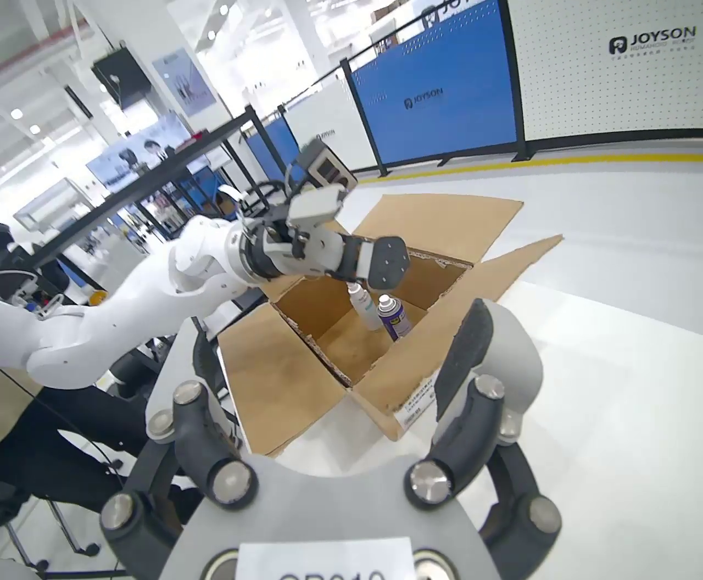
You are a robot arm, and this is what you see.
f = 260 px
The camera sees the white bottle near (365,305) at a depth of 51.9 cm.
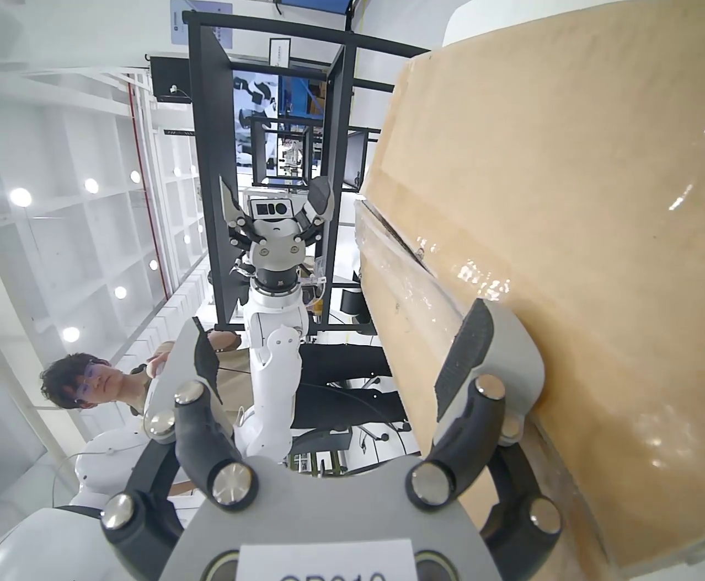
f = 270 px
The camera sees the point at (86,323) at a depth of 355.5 cm.
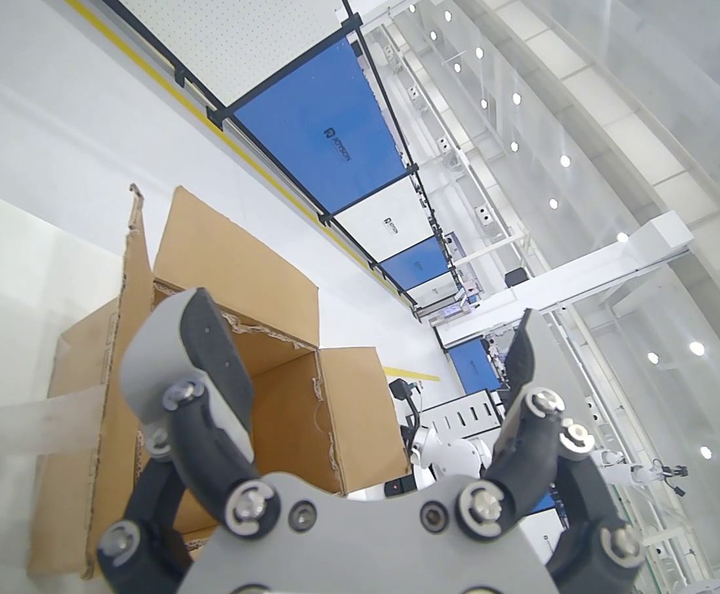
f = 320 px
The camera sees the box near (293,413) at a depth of 51.8 cm.
